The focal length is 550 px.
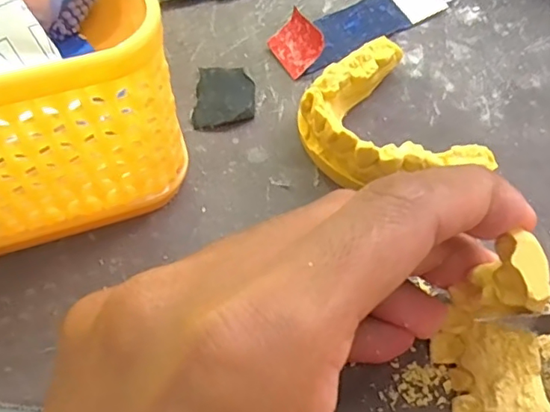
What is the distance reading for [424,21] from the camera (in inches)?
8.65

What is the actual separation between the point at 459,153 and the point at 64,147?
11.4 cm

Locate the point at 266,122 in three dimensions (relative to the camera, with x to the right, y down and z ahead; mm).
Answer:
(-3, -29, 190)

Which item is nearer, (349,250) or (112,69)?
(349,250)

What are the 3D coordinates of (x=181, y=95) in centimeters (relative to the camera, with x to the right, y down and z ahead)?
(-3.3, -4.0, 19.7)

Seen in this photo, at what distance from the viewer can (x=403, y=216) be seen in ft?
0.327

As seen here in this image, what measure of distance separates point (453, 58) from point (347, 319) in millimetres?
152

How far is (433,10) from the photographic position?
0.222 m

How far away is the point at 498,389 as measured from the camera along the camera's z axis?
13.3 cm

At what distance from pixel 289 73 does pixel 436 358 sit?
0.369ft

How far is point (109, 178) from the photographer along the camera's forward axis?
0.149 metres

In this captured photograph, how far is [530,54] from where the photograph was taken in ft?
0.695

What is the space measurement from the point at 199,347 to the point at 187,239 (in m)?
0.087

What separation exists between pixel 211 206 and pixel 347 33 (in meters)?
0.092

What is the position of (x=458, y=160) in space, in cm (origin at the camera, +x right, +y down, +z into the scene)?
(5.6, -1.4, 16.8)

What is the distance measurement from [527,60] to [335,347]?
6.67 inches

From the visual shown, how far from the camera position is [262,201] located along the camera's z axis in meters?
0.173

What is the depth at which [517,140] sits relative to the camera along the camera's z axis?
189 mm

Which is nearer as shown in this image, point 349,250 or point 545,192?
point 349,250

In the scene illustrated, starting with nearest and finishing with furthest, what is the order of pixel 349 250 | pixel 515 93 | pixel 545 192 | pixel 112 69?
pixel 349 250 < pixel 112 69 < pixel 545 192 < pixel 515 93

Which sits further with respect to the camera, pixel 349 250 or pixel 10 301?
pixel 10 301

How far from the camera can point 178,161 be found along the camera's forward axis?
0.164m

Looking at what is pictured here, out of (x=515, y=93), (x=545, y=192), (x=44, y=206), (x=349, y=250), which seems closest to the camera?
(x=349, y=250)
